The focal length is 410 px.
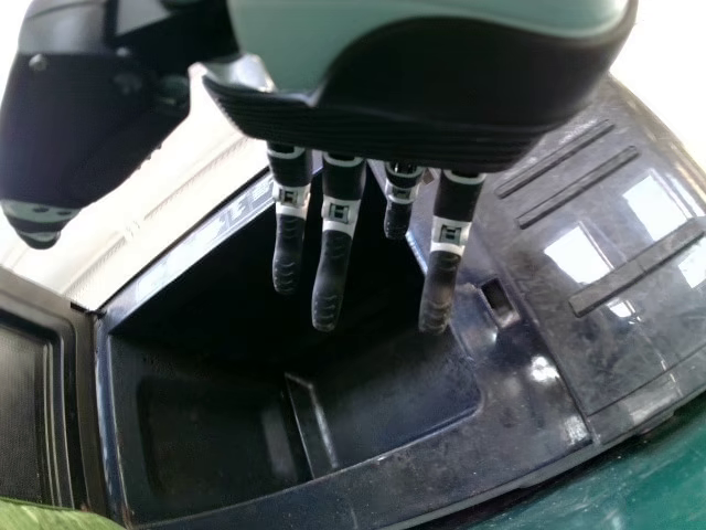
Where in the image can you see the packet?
(44, 517)

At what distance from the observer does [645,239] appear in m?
0.14

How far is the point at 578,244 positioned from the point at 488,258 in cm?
5.2

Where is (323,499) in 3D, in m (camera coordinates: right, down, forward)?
(-0.031, 0.124, 0.191)

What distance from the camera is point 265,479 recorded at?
39.9cm

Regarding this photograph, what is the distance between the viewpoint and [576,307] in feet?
0.46

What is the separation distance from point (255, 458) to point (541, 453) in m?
0.35

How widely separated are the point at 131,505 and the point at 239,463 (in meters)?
0.14

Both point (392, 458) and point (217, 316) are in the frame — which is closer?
point (392, 458)

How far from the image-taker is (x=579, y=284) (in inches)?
5.63

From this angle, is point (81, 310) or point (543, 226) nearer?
point (543, 226)

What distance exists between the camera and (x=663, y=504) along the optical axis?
0.07 meters

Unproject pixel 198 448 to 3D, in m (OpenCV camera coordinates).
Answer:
(-0.180, 0.184, 0.352)

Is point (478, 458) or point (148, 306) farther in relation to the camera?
point (148, 306)

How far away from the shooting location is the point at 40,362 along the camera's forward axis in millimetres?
257

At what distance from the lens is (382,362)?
50.4 cm

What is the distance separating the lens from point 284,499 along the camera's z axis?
20.2cm

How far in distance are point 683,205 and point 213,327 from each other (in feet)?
1.27
